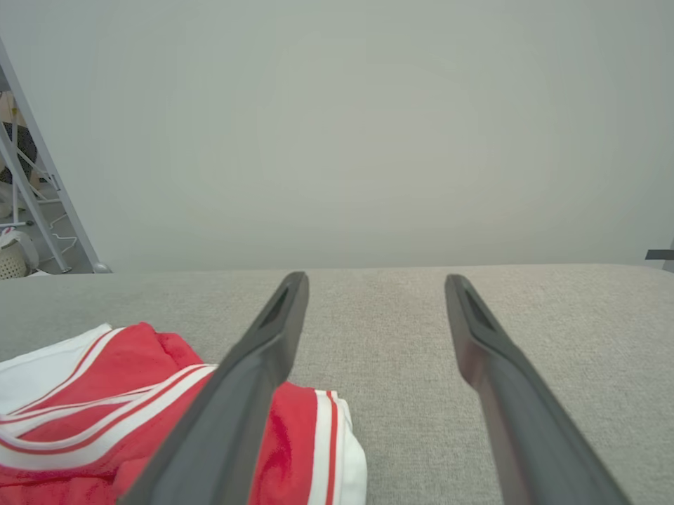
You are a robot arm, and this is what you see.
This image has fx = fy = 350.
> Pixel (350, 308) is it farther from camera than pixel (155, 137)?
No.
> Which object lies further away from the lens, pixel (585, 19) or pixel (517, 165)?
Pixel (517, 165).
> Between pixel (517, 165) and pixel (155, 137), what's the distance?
59.7 cm.
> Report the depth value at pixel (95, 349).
30.1 cm.
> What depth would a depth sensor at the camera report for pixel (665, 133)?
43.3 cm.
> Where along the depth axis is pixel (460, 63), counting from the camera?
45.1 cm.
